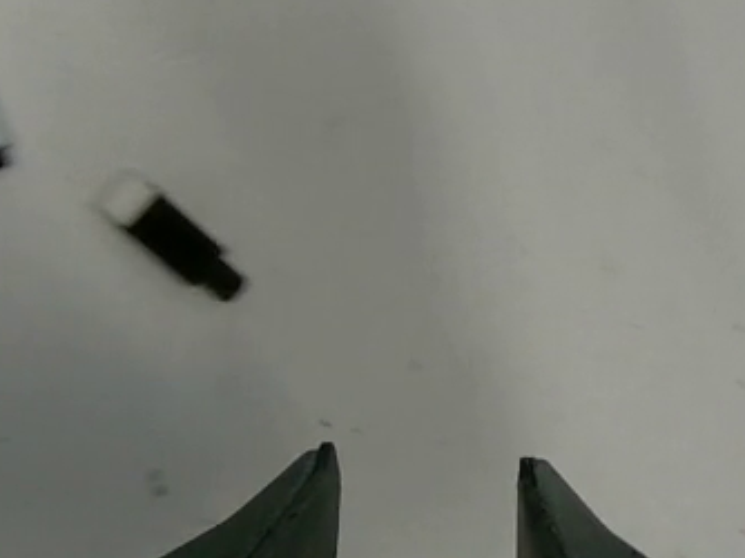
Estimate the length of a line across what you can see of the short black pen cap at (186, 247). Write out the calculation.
Real span ≈ 4.1 cm
Edge pixels: (110, 185), (240, 291)
Span in pixels = √((240 − 110)² + (291 − 185)²) = 168 px
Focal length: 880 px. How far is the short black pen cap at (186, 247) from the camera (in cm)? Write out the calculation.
Depth = focal length × real span / span in pixels = 880 × 4.1 / 168 = 21.5 cm
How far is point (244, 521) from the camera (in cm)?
11.1
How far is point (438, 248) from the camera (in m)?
0.264
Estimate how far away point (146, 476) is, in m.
0.245
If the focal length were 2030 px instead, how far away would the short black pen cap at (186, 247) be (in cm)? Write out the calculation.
Depth = focal length × real span / span in pixels = 2030 × 4.1 / 168 = 49.5 cm
